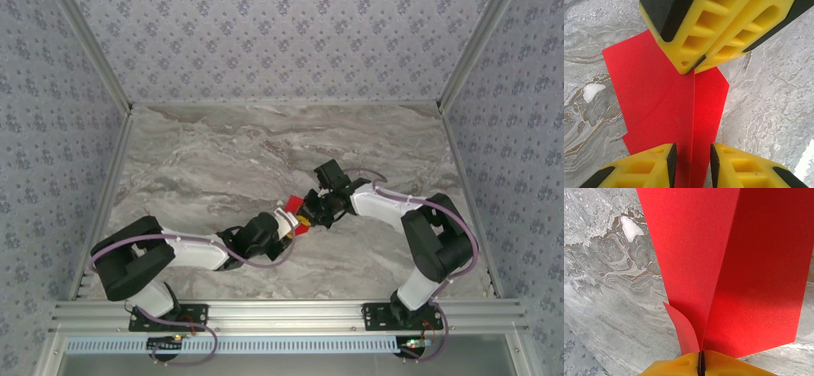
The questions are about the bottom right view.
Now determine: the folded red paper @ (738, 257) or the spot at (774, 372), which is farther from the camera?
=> spot at (774, 372)
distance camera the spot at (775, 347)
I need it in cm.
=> 11.2
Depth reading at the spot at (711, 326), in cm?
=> 12.8
